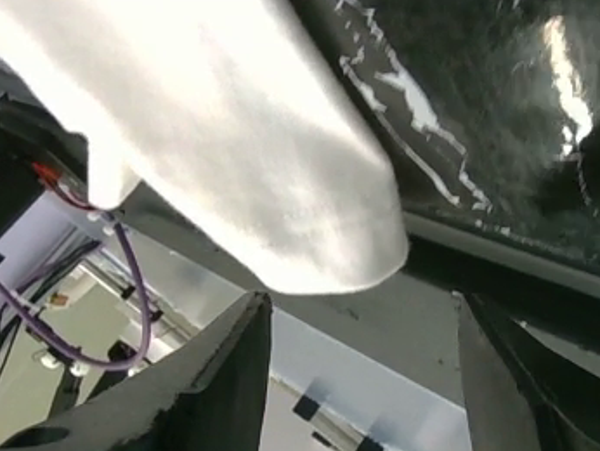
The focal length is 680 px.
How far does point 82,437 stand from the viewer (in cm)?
7.5

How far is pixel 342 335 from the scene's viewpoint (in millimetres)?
348

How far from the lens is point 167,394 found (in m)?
0.092

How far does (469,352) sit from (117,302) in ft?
4.738

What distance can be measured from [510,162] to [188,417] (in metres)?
0.074

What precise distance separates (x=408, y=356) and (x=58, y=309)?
49.60 inches

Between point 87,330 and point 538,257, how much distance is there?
1.433 meters

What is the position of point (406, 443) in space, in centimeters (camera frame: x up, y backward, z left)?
(-18.5, -57.4, -9.1)

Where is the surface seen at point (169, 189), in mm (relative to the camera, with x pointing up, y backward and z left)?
(8, -165, 31)

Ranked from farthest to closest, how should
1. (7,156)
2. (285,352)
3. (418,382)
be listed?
(285,352), (7,156), (418,382)

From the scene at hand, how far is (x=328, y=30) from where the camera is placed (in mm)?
127

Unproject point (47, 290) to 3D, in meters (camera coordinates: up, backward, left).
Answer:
(-0.079, -0.864, 0.306)

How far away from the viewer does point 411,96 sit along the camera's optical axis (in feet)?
0.415

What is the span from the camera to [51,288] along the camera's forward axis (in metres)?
0.865

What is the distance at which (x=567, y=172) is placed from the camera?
11.3cm

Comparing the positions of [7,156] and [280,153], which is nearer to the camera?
[280,153]

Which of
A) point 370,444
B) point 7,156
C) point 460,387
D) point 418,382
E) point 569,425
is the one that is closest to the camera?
point 569,425

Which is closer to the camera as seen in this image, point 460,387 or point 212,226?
point 212,226

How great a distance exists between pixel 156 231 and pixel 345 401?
251 mm

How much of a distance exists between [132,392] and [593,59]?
7.7 cm

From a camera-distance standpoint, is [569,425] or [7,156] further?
[7,156]

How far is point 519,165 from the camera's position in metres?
0.122

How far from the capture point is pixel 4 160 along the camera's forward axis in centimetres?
48.0
